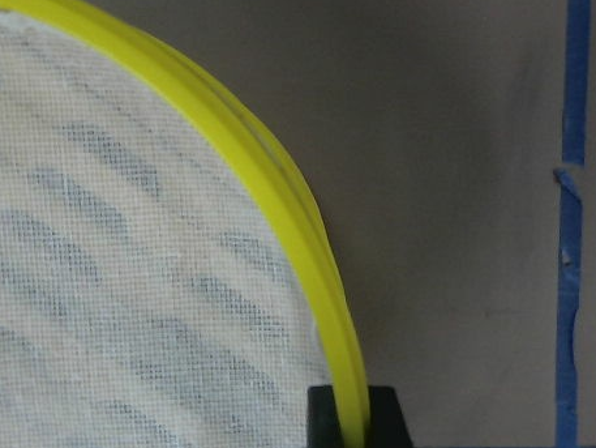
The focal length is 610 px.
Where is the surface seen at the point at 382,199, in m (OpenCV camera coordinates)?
(0.038, -0.011, 0.270)

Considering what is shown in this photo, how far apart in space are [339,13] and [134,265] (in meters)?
0.156

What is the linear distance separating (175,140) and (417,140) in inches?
5.68

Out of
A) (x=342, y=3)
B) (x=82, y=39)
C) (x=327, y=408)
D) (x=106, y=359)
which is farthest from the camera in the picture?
(x=342, y=3)

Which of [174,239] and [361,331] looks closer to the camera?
[174,239]

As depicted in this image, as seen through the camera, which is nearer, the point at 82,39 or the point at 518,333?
the point at 82,39

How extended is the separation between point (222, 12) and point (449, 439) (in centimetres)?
21.8

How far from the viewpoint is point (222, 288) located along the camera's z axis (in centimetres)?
15.9

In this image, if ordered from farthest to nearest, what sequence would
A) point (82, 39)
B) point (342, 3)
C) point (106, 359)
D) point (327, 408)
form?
1. point (342, 3)
2. point (106, 359)
3. point (327, 408)
4. point (82, 39)

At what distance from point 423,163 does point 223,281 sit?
0.139 meters

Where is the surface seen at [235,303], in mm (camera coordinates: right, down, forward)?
(-16, 21, 159)

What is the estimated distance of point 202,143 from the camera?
0.148 metres

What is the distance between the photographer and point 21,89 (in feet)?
0.489

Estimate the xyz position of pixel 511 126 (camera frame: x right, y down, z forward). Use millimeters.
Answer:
(94, -43, 264)

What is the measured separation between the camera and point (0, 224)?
0.524 ft

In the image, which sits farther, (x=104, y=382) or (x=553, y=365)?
(x=553, y=365)

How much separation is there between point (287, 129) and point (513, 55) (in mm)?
103

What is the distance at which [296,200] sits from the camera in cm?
12.6

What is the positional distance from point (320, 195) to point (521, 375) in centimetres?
12.3

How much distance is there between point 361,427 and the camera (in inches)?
5.37

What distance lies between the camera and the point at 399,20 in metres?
0.260

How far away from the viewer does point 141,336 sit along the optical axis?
0.163 metres

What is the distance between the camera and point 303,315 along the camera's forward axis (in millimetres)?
153
